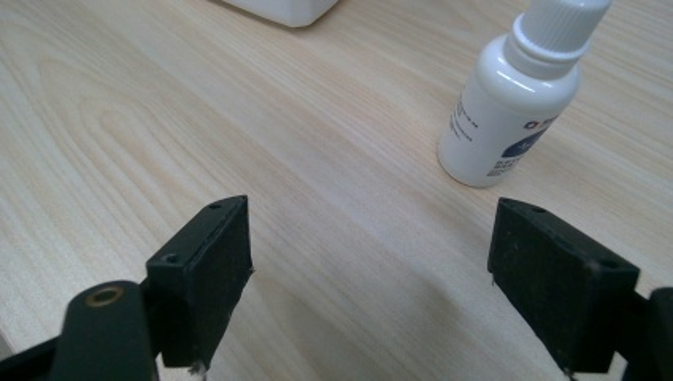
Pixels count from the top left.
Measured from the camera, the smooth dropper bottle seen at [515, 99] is 10.1 cm away.
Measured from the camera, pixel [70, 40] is 17.7 cm away.
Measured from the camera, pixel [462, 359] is 11.1 cm away.
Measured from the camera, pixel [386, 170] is 14.5 cm away.
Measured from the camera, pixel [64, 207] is 13.3 cm away.
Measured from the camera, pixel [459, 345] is 11.3 cm away.
